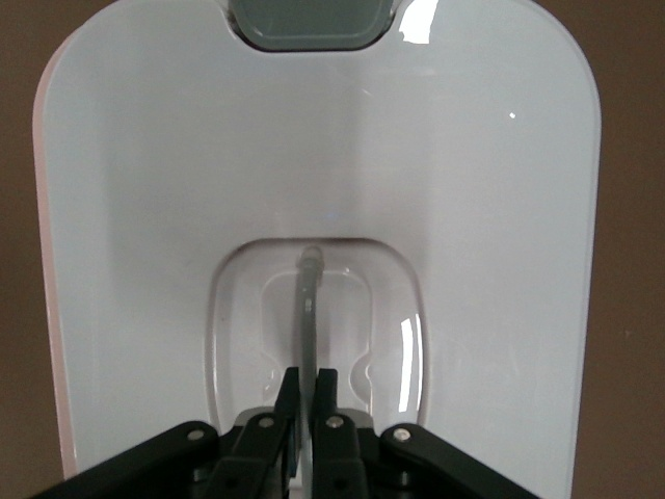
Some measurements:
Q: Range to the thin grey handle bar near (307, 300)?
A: 6.3 inches
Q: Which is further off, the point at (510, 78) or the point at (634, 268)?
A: the point at (634, 268)
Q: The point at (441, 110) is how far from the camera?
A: 6.2 inches
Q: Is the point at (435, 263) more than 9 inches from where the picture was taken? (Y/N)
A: N
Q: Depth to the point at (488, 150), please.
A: 6.2 inches
